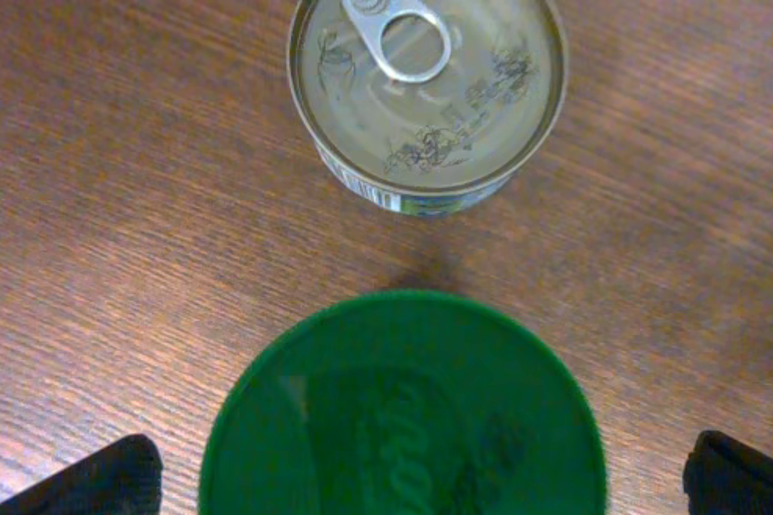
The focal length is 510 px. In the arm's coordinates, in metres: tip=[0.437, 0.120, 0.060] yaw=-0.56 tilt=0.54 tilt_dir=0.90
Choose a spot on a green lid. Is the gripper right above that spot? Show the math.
Green lid: at (402, 446)
Going straight down, the gripper lands at: (435, 462)
Gap right in the image ≈ -0.006 m
Gap up in the image ≈ 0.006 m
Image right, in the arm's axes = (cos(yaw), sin(yaw)) = (cos(-0.56), sin(-0.56)) = (0.847, -0.531)
Image up, in the arm's axes = (-sin(yaw), cos(yaw)) = (0.531, 0.847)
Move = gap right × image right + gap up × image up = -0.006 × (0.847, -0.531) + 0.006 × (0.531, 0.847) = (-0.002, 0.008) m
Goal = tip + move = (0.437, 0.120) + (-0.002, 0.008) = (0.435, 0.128) m
Length of the move = √((-0.002)² + 0.008²) = 0.008 m
Lined up (within 0.02 m)? 0.008 < 0.02, so yes
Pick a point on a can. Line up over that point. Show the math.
Can: at (431, 77)
Going straight down, the gripper lands at: (435, 462)
Gap right in the image ≈ 0.000 m
Gap up in the image ≈ 0.093 m
Image right, in the arm's axes = (cos(yaw), sin(yaw)) = (cos(-0.56), sin(-0.56)) = (0.847, -0.531)
Image up, in the arm's axes = (-sin(yaw), cos(yaw)) = (0.531, 0.847)
Move = gap right × image right + gap up × image up = 0.000 × (0.847, -0.531) + 0.093 × (0.531, 0.847) = (0.049, 0.079) m
Goal = tip + move = (0.437, 0.120) + (0.049, 0.079) = (0.486, 0.199) m
Length of the move = √(0.049² + 0.079²) = 0.093 m
Lined up already (within 0.02 m)? 0.093 ≥ 0.02, so no
